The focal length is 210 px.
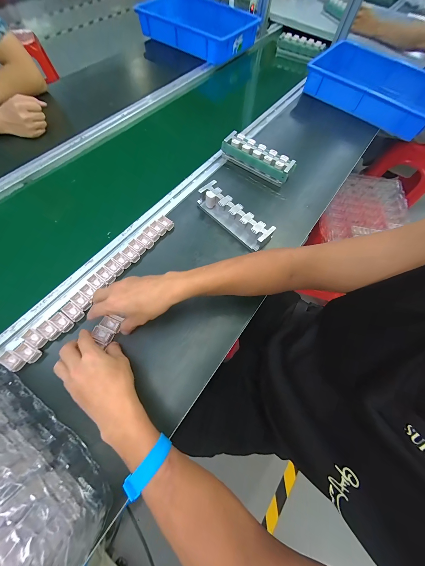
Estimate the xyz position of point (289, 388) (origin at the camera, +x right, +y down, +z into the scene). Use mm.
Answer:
(126, 172, 337)

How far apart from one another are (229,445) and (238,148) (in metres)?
0.717

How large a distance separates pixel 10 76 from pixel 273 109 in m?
0.817

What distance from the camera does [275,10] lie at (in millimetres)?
1023

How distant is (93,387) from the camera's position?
10.56 inches

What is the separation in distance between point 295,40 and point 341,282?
1.239m

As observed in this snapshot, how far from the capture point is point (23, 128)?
552mm

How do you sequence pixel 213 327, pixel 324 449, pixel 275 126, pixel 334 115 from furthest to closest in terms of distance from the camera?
pixel 334 115
pixel 275 126
pixel 213 327
pixel 324 449

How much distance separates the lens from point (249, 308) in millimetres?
389

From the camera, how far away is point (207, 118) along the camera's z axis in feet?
3.135

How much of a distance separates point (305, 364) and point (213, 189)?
1.319ft

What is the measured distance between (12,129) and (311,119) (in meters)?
0.911

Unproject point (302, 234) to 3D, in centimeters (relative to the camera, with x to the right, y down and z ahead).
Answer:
(21.7, -11.7, 49.8)

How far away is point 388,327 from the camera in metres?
0.206

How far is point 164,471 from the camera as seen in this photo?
0.237 meters

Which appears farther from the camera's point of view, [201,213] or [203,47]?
[203,47]

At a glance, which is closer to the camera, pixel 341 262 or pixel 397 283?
pixel 397 283

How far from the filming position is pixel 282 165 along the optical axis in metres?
0.522

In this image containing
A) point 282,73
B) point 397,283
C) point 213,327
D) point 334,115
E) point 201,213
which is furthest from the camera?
point 282,73

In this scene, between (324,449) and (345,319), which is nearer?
(324,449)

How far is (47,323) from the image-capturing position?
36.7 centimetres

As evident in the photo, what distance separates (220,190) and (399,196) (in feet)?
2.965

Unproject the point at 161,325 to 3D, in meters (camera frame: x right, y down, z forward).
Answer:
(-0.094, 0.079, 0.381)
